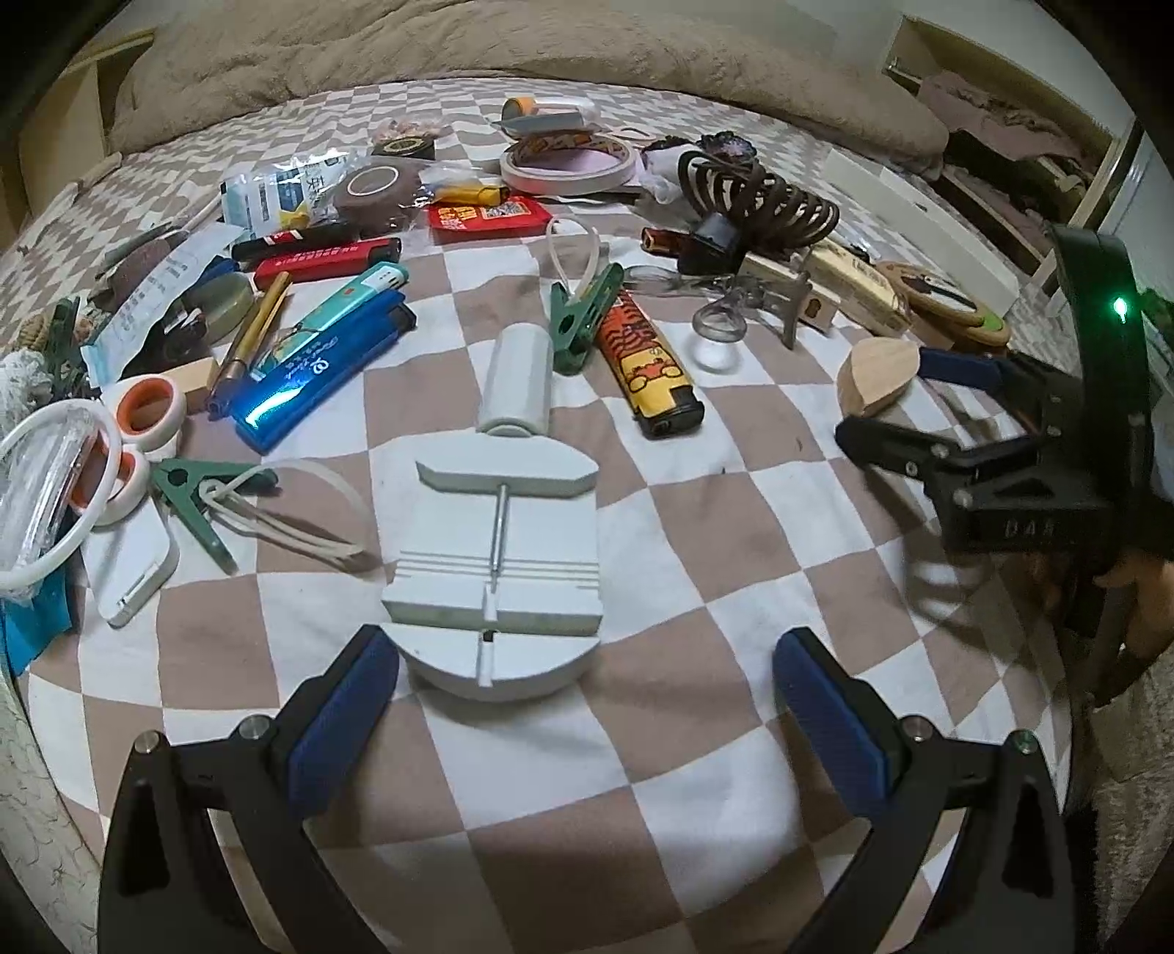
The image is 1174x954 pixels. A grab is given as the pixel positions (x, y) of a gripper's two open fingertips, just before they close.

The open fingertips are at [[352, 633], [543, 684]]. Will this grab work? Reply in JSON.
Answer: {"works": false, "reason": "finger_hits_object"}

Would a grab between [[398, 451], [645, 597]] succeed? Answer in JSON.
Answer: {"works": true}

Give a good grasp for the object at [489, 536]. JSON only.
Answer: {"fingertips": [[389, 475], [630, 505]]}

